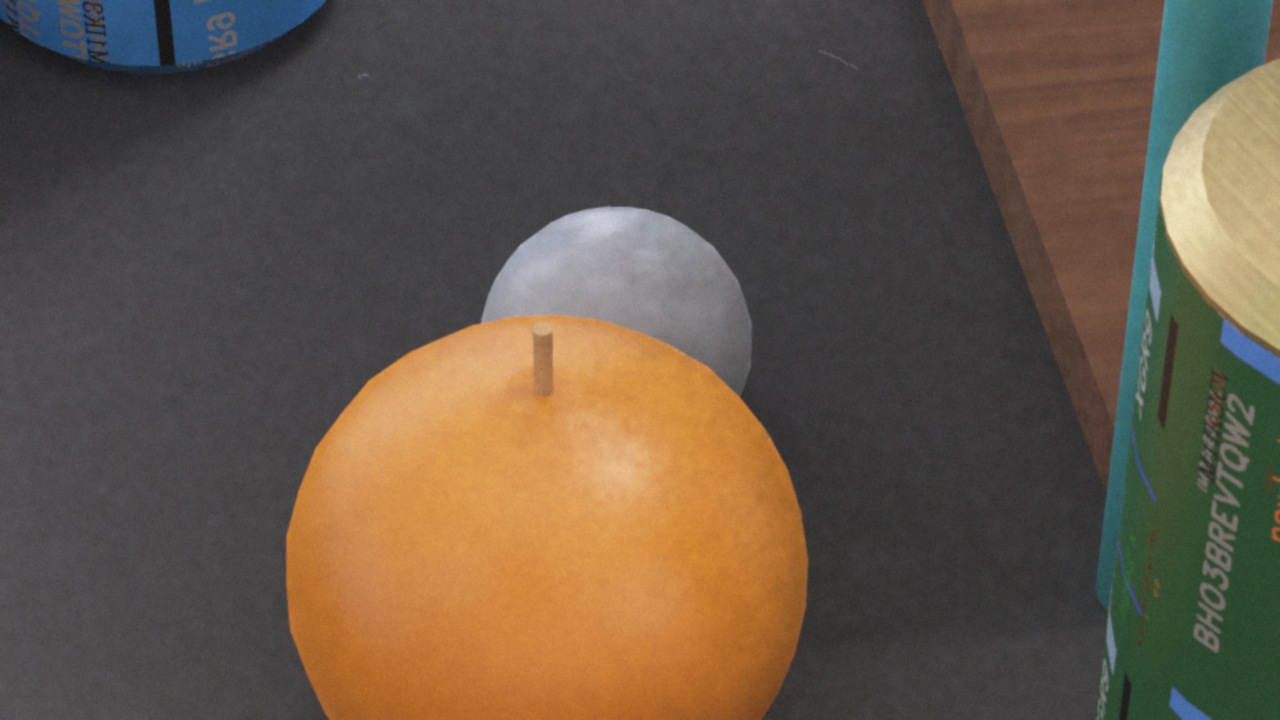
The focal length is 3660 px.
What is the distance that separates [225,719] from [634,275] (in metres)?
0.085

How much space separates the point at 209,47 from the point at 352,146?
3.0 cm

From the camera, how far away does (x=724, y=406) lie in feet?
1.546

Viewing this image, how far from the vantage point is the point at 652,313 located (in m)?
0.517

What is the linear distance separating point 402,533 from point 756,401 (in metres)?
0.113

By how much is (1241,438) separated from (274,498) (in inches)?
7.38

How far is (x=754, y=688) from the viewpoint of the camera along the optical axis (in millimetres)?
467

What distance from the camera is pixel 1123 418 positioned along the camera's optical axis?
1.641ft

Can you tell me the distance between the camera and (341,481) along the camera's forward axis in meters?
0.464

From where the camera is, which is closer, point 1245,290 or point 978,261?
point 1245,290

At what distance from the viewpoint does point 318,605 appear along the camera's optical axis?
0.464 meters

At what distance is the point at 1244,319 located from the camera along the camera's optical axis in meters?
0.387

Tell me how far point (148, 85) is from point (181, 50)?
0.036 feet

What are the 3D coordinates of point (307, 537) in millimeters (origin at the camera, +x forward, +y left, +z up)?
(467, 42, -23)

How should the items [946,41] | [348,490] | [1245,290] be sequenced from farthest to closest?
[946,41] → [348,490] → [1245,290]

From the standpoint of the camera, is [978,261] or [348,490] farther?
[978,261]

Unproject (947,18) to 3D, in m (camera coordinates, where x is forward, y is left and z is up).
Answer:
(0.617, -0.052, 0.058)

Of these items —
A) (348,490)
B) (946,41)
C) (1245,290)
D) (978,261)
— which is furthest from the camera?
(946,41)

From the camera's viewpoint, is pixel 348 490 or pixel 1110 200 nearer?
pixel 348 490

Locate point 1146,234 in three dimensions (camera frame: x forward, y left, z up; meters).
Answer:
(0.479, -0.066, 0.016)

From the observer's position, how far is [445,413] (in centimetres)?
46.1

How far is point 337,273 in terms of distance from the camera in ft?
1.900

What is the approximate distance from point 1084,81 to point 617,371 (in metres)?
0.157
